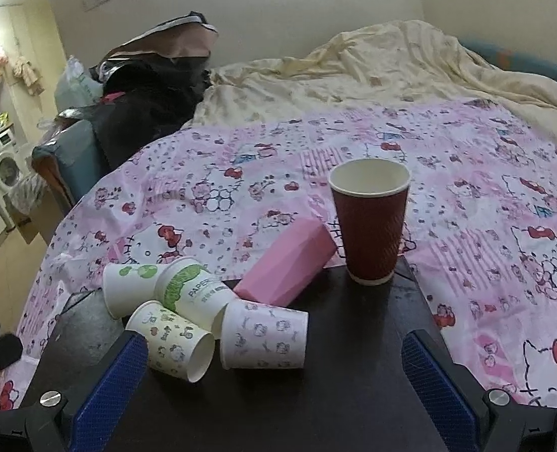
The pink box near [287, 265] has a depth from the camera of 12.9 inches.
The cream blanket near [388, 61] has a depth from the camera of 47.9 inches.
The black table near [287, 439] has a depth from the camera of 8.5 inches.
